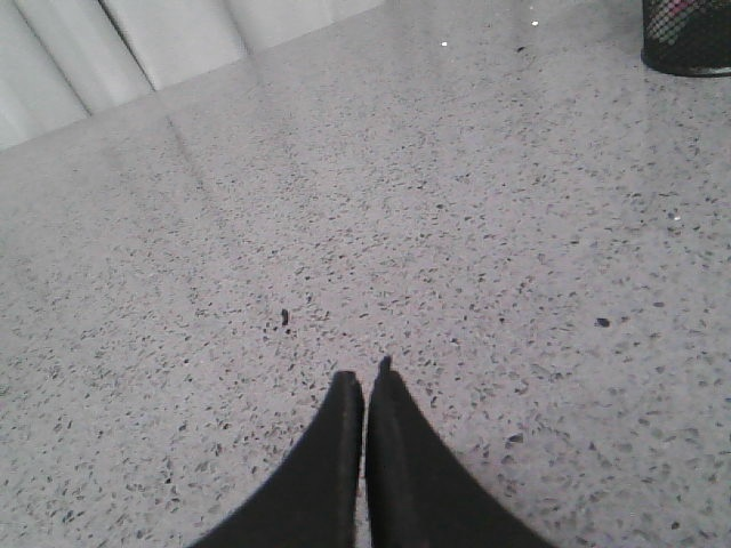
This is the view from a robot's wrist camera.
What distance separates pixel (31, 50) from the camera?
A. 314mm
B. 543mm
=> B
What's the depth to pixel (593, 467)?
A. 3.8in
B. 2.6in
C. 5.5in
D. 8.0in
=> C
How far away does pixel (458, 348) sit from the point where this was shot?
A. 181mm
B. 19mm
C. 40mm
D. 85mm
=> A
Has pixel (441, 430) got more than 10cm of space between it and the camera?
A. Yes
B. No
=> A
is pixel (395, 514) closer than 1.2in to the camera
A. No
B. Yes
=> A
